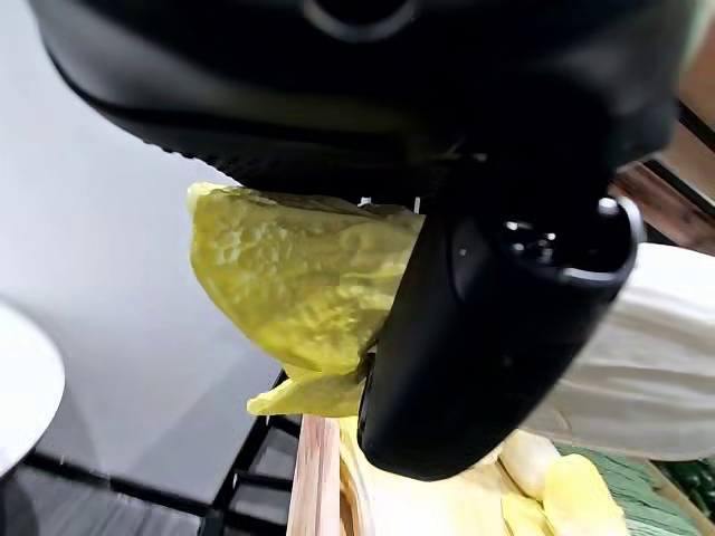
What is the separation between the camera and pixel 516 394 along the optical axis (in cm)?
6.1

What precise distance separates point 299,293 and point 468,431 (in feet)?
0.165

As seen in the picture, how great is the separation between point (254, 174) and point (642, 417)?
0.137m

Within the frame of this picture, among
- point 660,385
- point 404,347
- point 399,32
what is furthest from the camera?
point 660,385

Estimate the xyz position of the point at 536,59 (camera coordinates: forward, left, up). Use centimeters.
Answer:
(4.1, -2.0, 2.6)

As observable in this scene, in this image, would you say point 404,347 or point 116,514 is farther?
point 116,514

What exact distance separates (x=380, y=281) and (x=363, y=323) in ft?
0.037

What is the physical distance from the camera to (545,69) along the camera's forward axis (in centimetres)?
4.2

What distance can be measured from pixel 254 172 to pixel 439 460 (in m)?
0.076

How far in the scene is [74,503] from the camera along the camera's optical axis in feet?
2.430

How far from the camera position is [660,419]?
4.32 inches

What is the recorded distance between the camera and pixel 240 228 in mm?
86

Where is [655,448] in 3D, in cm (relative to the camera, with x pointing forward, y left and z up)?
(11.4, -9.5, -5.7)

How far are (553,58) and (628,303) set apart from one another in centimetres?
9.6

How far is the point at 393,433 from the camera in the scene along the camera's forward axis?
8.0 centimetres

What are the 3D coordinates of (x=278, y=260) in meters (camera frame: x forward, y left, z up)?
(0.086, 0.024, 0.005)

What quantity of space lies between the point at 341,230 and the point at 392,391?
40 mm

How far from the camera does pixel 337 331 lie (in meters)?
0.087

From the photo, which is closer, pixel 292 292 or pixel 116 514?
pixel 292 292

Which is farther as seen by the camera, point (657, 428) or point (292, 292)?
point (657, 428)

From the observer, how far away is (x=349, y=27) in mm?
40

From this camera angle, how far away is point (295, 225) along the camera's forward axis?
0.084 metres

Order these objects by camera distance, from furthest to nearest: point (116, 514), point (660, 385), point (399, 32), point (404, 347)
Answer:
point (116, 514)
point (660, 385)
point (404, 347)
point (399, 32)
